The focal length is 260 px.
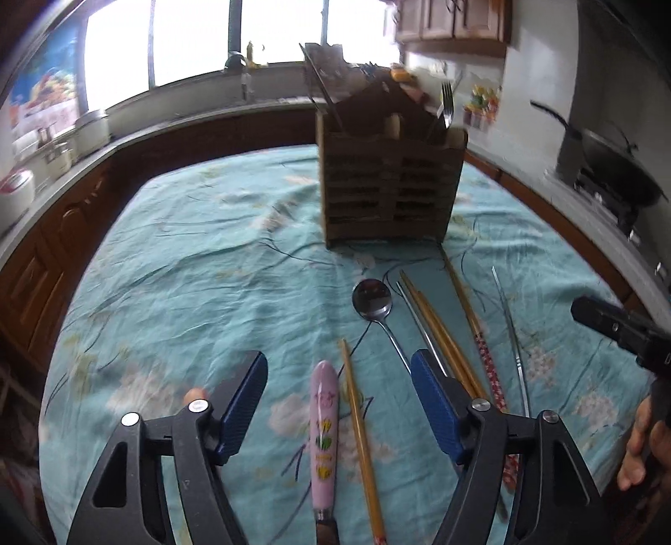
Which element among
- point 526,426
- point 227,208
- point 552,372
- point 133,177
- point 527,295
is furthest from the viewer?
point 133,177

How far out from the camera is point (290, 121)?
3.263 ft

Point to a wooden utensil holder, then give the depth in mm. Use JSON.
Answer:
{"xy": [389, 180], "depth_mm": 266}

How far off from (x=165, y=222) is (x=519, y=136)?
47.04 inches

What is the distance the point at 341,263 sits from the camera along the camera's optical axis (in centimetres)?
29.1

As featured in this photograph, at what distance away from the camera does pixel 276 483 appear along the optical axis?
13.5 centimetres

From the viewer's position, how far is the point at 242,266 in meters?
0.279

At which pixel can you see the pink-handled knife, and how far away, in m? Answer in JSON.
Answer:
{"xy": [325, 419], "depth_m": 0.164}

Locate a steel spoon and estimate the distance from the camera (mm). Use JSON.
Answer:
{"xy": [373, 298], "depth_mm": 245}

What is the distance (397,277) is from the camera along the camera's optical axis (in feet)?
0.924

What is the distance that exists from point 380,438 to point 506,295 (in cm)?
22.4

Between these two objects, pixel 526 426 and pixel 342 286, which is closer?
pixel 526 426

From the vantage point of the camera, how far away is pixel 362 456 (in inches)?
5.97

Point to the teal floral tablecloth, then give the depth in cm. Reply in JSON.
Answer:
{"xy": [202, 277], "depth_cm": 26.5}

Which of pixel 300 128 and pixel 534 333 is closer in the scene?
pixel 534 333

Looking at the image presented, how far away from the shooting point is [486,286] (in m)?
0.280

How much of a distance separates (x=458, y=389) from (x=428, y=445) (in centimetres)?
10.9

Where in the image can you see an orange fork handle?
[194,394]

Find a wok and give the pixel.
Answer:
(611, 167)

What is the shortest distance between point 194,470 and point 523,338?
29.6 cm

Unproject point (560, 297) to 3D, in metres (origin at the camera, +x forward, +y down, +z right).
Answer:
(0.273, 0.022, 0.311)

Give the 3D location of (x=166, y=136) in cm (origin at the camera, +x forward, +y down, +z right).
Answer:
(90.0, -68.1, -81.1)

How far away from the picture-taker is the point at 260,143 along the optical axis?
1.035 metres
